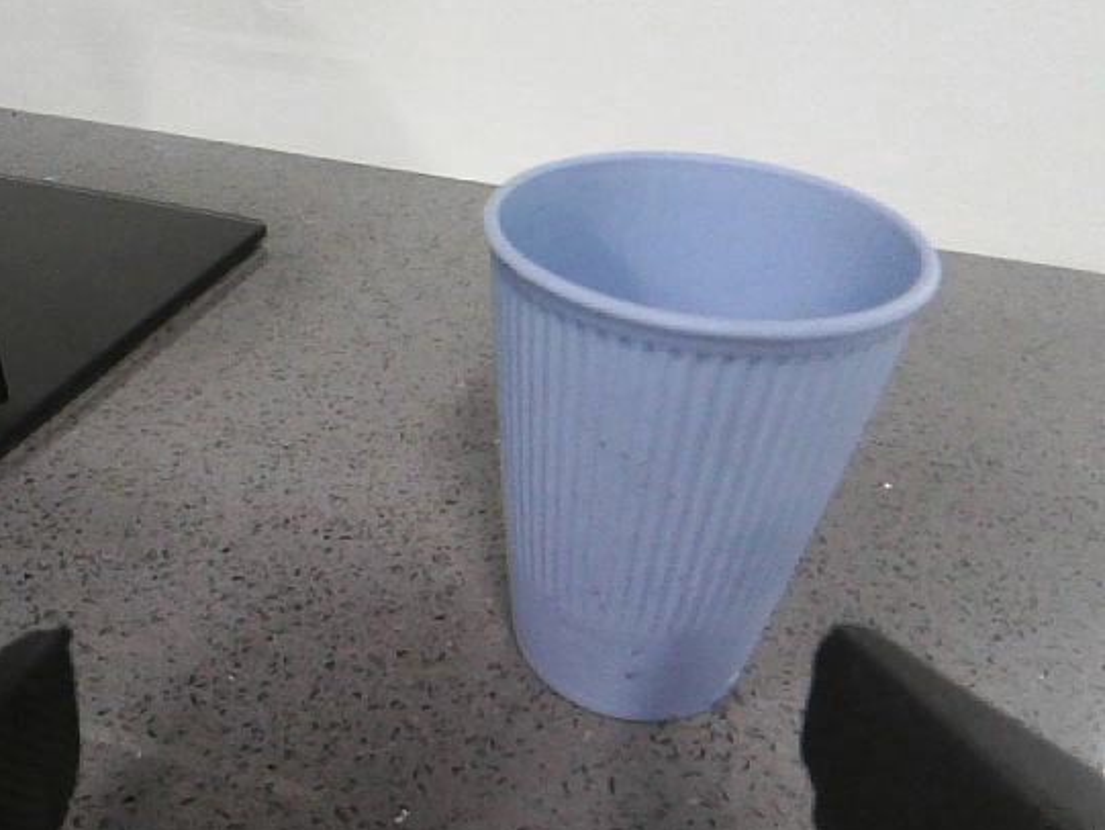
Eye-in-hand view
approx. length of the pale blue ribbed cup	112 millimeters
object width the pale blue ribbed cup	67 millimeters
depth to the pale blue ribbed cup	210 millimeters
